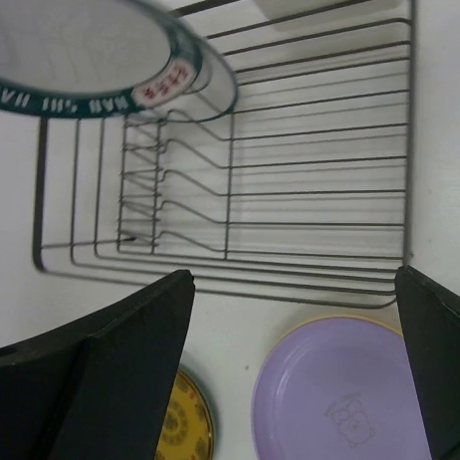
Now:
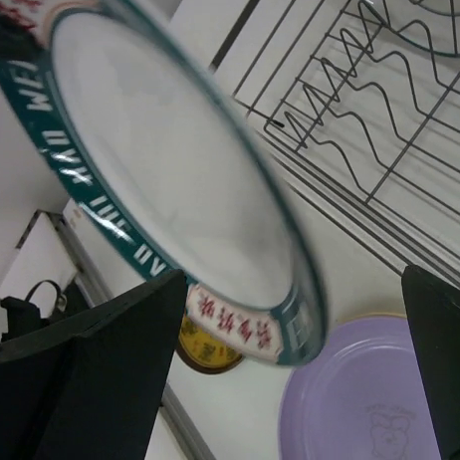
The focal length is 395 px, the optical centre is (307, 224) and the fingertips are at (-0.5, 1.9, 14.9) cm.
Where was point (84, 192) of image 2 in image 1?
out of view
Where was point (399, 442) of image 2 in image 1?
[363, 423]
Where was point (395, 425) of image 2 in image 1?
[352, 409]
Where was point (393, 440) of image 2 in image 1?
[358, 424]
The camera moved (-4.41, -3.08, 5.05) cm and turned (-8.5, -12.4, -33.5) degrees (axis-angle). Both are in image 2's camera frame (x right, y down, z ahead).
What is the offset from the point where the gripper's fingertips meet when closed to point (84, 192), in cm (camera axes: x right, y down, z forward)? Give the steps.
In image 1: out of view, so can't triangulate
Depth ≈ 21.7 cm
Right of the camera ≈ -12.4 cm
Down from the camera ≈ -1.8 cm
Offset = (right, down, depth) - fingertips = (-12.4, -1.8, 21.7) - (-0.5, 1.9, 14.9) = (-11.9, -3.7, 6.8) cm
Between the fingers? no
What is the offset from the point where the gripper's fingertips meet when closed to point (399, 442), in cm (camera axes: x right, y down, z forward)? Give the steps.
In image 1: (363, 423)
Lens distortion: small
With the camera's turn undone = (363, 423) rotated by (8.5, 12.4, 33.5) degrees = (342, 382)
Shift in y = 382 - 442 = -60 px
Pixels from centre = 382 - 224 = 158 px
Depth = (focal length · move down - pixels from centre · move ahead) / shift = (395 · (-3.08) - 158 · 5.05) / (-60) = (-1216.6 - 797.9) / (-60) = -2014.5 / (-60) = 33.6 cm
Right of the camera ≈ 8.0 cm
Down from the camera ≈ 18.7 cm
Offset = (right, down, depth) - fingertips = (8.0, 18.7, 33.6) - (-0.5, 1.9, 14.9) = (8.5, 16.8, 18.7) cm
Between the fingers? no
